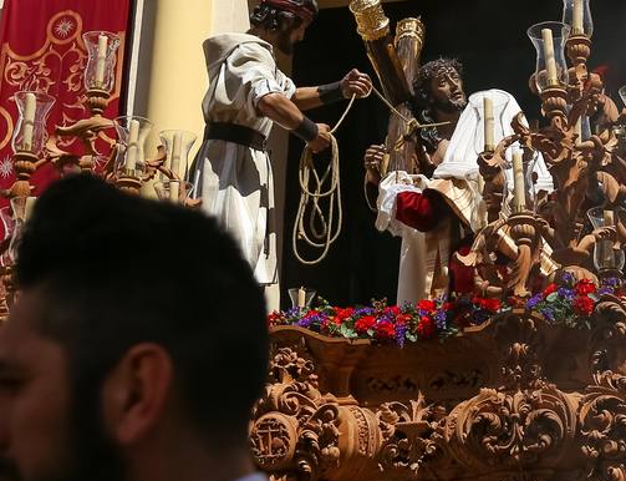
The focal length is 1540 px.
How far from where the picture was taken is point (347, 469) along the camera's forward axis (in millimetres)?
7800

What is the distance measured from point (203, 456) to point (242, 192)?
5.99 m

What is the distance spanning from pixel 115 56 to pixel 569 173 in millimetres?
3087

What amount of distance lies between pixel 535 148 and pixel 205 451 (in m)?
5.56

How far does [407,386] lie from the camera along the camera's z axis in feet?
26.3

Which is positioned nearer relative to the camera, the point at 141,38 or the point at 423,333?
the point at 423,333

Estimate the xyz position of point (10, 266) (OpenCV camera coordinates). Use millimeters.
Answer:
(-1645, 134, 8538)

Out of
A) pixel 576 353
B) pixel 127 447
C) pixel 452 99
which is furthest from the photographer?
pixel 452 99

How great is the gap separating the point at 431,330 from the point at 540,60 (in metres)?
1.51

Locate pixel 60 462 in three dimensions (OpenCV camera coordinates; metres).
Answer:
(-0.37, 0.32, 2.31)

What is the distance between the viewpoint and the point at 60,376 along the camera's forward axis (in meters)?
2.36

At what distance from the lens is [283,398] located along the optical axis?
7.88 m

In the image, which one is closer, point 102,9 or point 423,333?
point 423,333

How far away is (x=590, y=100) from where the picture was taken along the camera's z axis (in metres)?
7.72

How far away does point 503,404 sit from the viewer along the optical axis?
7.46m

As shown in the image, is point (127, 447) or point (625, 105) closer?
point (127, 447)

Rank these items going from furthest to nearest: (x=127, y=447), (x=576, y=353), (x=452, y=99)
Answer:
(x=452, y=99)
(x=576, y=353)
(x=127, y=447)

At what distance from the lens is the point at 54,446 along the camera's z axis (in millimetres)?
2318

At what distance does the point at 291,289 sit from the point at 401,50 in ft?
5.76

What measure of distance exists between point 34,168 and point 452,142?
2.37 meters

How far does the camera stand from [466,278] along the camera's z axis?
26.3 feet

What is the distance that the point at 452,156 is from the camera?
878 centimetres

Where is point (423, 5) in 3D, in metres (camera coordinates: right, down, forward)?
(0.83, -1.77, 11.48)
